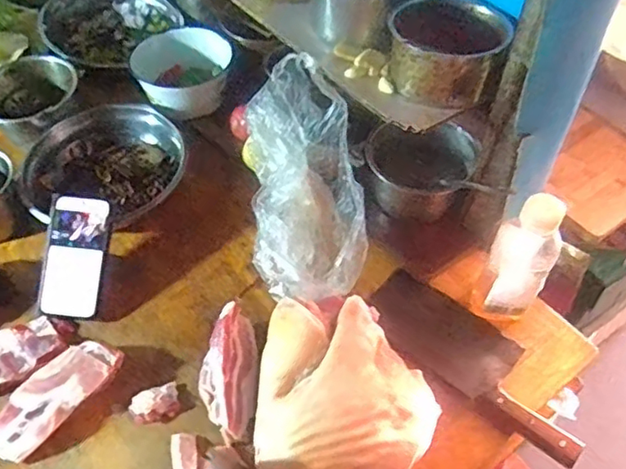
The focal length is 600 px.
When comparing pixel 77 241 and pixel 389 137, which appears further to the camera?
pixel 389 137

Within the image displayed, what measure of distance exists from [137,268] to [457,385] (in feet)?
1.41

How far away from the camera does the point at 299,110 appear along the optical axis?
2.639 feet

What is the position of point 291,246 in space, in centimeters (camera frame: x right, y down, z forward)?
(-2.8, 1.6, 79.8)

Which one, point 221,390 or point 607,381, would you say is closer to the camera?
point 221,390

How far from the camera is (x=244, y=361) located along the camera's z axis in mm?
700

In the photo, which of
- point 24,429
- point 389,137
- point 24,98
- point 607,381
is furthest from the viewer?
point 607,381

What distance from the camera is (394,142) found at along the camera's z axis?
849 millimetres

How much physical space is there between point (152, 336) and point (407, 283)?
33.9cm

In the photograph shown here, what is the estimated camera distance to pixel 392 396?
0.62 meters

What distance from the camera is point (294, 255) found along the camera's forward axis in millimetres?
789

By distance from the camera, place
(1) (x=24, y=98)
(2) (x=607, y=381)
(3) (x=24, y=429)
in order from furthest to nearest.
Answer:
(2) (x=607, y=381), (1) (x=24, y=98), (3) (x=24, y=429)

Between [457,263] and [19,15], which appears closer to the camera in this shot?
[457,263]

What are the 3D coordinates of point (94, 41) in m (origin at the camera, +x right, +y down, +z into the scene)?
(-0.399, -0.352, 1.080)

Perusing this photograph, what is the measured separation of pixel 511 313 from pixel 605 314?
1.502 ft

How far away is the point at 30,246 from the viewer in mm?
834

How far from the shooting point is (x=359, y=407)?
602 millimetres

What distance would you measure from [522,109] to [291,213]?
333mm

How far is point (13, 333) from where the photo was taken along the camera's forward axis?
2.408ft

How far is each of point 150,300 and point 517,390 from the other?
474mm

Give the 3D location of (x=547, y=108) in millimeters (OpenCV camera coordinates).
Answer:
(249, -134, 638)

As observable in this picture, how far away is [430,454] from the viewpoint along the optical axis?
657 millimetres

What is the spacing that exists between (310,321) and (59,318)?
13.33 inches
